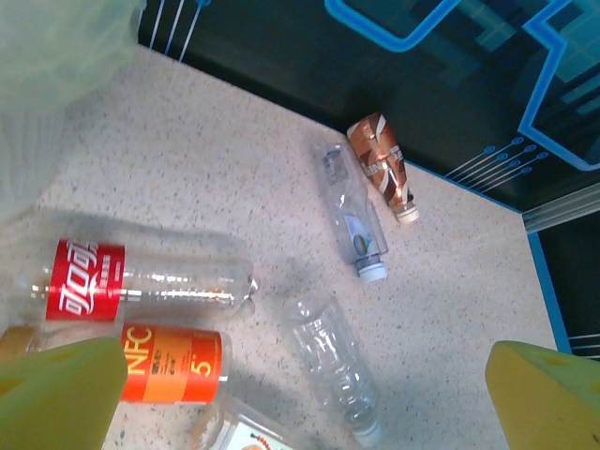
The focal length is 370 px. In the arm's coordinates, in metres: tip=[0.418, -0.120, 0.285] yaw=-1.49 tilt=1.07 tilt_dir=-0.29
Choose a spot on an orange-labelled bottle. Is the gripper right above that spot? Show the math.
Orange-labelled bottle: at (169, 362)
Spot straight below the gripper: (139, 391)
Error right in the image ≈ 0.017 m
Error up in the image ≈ 0.020 m
Image right, in the arm's axes = (cos(yaw), sin(yaw)) = (cos(-1.49), sin(-1.49)) = (0.081, -0.997)
Image up, in the arm's axes = (-sin(yaw), cos(yaw)) = (0.997, 0.081)
Move = error right × image right + error up × image up = 0.017 × (0.081, -0.997) + 0.020 × (0.997, 0.081) = (0.021, -0.015) m
New position = tip + move = (0.418, -0.120) + (0.021, -0.015) = (0.439, -0.135) m
Distance to move = √(0.021² + (-0.015)²) = 0.026 m
Lined up (within 0.02 m)? 0.026 ≥ 0.02, so no
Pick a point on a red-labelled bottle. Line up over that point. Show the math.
Red-labelled bottle: at (141, 281)
Spot straight below the gripper: (139, 391)
Error right in the image ≈ -0.014 m
Error up in the image ≈ 0.077 m
Image right, in the arm's axes = (cos(yaw), sin(yaw)) = (cos(-1.49), sin(-1.49)) = (0.081, -0.997)
Image up, in the arm's axes = (-sin(yaw), cos(yaw)) = (0.997, 0.081)
Move = error right × image right + error up × image up = -0.014 × (0.081, -0.997) + 0.077 × (0.997, 0.081) = (0.076, 0.020) m
New position = tip + move = (0.418, -0.120) + (0.076, 0.020) = (0.494, -0.100) m
Distance to move = √(0.076² + 0.020²) = 0.079 m
Already lined up (within 0.02 m)? 0.079 ≥ 0.02, so no
